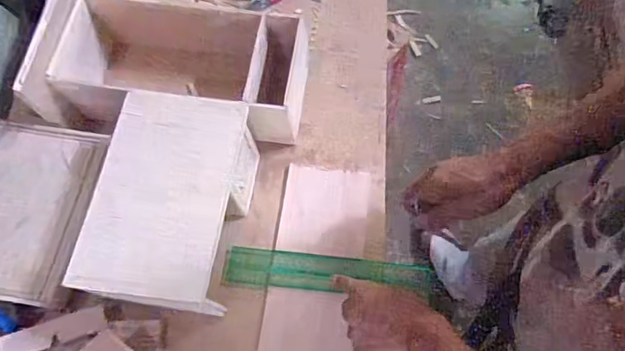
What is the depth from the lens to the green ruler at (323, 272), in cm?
59.3
